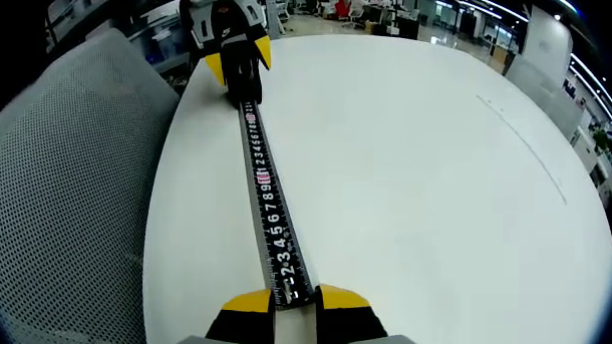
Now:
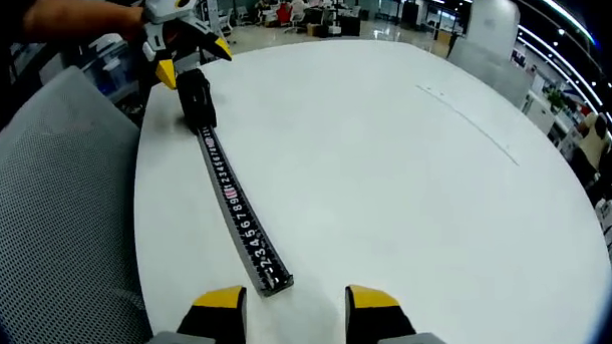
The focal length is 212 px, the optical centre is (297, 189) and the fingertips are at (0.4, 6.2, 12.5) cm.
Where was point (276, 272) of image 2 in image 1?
[297, 284]
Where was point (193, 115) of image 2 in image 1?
[236, 88]
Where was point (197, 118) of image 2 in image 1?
[240, 92]
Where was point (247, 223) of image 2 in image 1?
[275, 217]
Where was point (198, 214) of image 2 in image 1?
[223, 196]
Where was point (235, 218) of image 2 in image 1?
[262, 208]
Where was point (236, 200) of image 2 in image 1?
[268, 187]
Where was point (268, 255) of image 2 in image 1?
[293, 262]
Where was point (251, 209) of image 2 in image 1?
[284, 201]
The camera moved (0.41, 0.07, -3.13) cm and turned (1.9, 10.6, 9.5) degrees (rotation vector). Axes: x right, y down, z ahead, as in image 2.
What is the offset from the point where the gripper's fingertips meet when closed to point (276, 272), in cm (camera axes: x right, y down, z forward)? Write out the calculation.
Same point in image 1: (297, 284)
Lens distortion: small
Without the rotation = (297, 284) rotated by (-1.9, -10.6, -9.5) degrees = (274, 296)
Shift in y = 296 − 272 = 24 px
Pixels from centre = 296 − 189 = 107 px
Depth = (focal length × move down − pixels from centre × move ahead) / shift = (212 × 0.07 − 107 × (-3.13)) / 24 = (14.84 − (-334.91)) / 24 = 349.75 / 24 = 14.6 cm
Right of the camera ≈ -1.5 cm
Down from the camera ≈ 6.0 cm
Offset = (right, down, depth) − fingertips = (-1.5, 6.0, 14.6) − (0.4, 6.2, 12.5) = (-1.9, -0.2, 2.1) cm
Between the fingers? no
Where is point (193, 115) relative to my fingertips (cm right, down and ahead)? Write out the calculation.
Same point in image 1: (236, 88)
Lens distortion: too large to triangulate
Depth by eye ≈ 26.2 cm
Right of the camera ≈ -14.8 cm
Down from the camera ≈ -10.4 cm
Offset = (right, down, depth) − fingertips = (-14.8, -10.4, 26.2) − (0.4, 6.2, 12.5) = (-15.2, -16.6, 13.7) cm
Between the fingers? no
